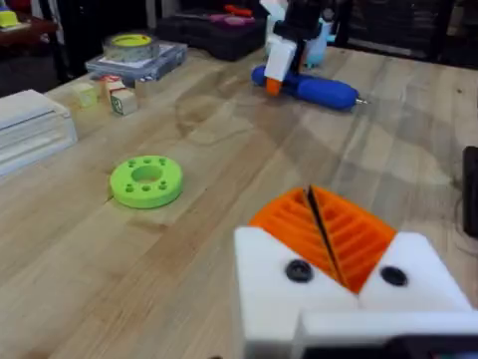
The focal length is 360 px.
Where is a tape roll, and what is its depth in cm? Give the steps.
Position in the image: (128, 48)
Edges: (104, 47), (158, 47)
Size in pixels = 158 - 104 = 54 px
Actual size ≈ 10.7 cm
Distance = focal length × actual size / size in pixels = 360 × 10.7 / 54 = 71.3 cm
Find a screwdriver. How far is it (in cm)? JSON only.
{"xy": [321, 91], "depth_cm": 62.5}
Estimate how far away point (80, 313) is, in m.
0.315
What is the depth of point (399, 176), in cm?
48.4
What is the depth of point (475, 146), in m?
0.547
